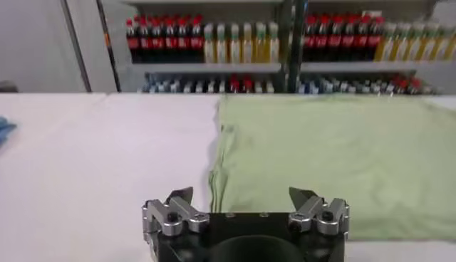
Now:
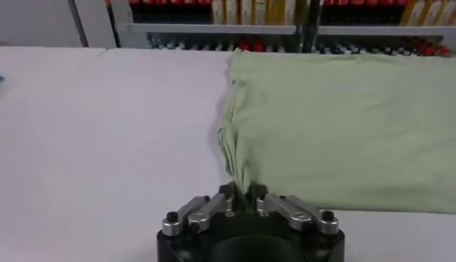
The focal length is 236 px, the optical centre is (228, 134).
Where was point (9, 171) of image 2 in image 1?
[23, 209]
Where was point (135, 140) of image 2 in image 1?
[129, 179]
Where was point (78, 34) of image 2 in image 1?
[80, 73]
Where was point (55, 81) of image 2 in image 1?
[61, 127]
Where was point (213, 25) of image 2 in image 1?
[205, 65]
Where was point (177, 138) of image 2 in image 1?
[164, 176]
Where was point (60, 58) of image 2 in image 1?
[66, 105]
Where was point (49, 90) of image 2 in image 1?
[56, 135]
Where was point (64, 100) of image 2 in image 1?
[69, 144]
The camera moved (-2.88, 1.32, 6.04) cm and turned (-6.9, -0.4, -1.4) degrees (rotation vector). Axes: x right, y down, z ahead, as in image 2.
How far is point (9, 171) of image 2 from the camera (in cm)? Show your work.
Match in image 1: (23, 209)
Lens distortion: small
Corrected for the turn = (23, 209) rotated by (6.9, 0.4, 1.4) degrees = (30, 174)
Parallax in x = 30 − 9 = 21 px
Pixels from centre = 30 − 228 = -198 px
Depth = (focal length × move right − pixels from centre × move ahead) ÷ parallax = (236 × (-2.88) − (-198) × 6.04) ÷ 21 = (-679.68 − (-1195.92)) ÷ 21 = 516.24 ÷ 21 = 24.6 cm
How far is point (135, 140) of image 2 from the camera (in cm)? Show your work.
Match in image 1: (129, 179)
Lens distortion: small
Corrected for the turn = (129, 179) rotated by (6.9, 0.4, 1.4) degrees = (132, 148)
Parallax in y = 148 − 140 = 8 px, too small to triangulate
Depth by eye ≈ 28.9 cm
